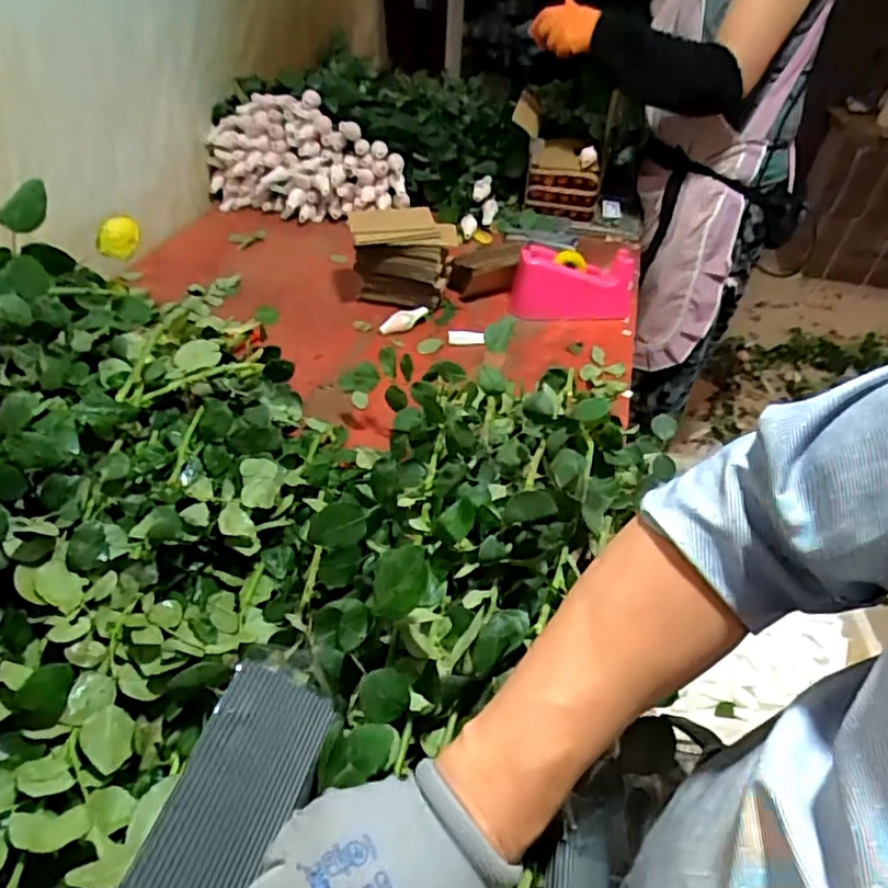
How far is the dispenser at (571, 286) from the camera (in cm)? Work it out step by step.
Edges: (514, 281), (634, 286)
True size ≈ 21.3 cm
Apparent size = √((634 − 514)² + (286 − 281)²) = 120 px
Focal length ≈ 640 px
Distance = focal length × true size / apparent size = 640 × 21.3 / 120 = 113.6 cm
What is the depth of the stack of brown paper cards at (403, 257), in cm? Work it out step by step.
Edges: (353, 243), (459, 243)
True size ≈ 18.1 cm
Apparent size = 459 − 353 = 106 px
Distance = focal length × true size / apparent size = 640 × 18.1 / 106 = 109.3 cm
